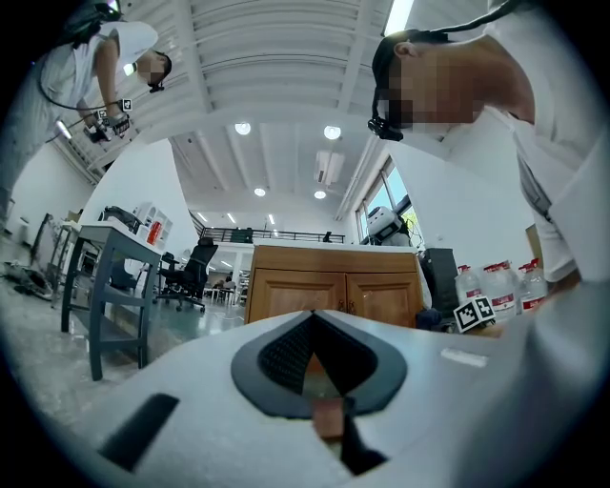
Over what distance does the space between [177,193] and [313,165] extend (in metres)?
5.213

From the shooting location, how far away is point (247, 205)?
757.6 centimetres

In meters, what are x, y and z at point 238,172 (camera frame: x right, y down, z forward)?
(-3.633, -3.633, 6.638)

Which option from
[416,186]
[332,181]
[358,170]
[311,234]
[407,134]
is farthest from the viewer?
[311,234]

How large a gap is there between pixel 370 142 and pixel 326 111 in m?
3.299

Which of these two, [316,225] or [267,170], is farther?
[316,225]

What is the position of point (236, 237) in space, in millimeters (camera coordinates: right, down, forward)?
(-3669, -248, 6910)

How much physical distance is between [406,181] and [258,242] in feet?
12.517

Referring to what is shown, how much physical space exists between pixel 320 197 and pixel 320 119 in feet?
16.694

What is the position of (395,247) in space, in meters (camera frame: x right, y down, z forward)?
(0.312, 0.017, 0.475)

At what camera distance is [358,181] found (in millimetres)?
5426

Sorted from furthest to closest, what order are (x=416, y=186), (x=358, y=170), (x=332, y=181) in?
1. (x=332, y=181)
2. (x=358, y=170)
3. (x=416, y=186)

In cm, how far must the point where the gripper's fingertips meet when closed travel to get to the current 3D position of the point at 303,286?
30.1

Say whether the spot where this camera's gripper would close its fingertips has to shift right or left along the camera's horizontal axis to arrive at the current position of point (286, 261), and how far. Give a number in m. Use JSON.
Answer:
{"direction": "left", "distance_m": 0.074}

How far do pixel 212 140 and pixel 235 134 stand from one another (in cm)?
120.1

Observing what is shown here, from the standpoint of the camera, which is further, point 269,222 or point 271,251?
point 269,222

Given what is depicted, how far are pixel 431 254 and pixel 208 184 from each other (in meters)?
9.884

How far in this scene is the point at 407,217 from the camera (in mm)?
3376

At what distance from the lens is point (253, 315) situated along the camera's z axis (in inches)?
14.23

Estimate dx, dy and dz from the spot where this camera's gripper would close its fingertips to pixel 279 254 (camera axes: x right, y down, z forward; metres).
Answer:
(-0.095, -0.019, 0.319)

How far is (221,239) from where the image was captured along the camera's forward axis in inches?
268.86

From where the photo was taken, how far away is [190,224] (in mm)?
4171

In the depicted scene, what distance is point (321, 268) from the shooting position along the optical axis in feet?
1.391

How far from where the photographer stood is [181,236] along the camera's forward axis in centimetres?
368.4

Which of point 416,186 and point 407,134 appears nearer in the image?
point 407,134

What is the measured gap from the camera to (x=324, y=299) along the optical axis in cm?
39.4

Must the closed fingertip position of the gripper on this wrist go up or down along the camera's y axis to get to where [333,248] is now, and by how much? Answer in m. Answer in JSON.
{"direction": "up", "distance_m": 0.035}
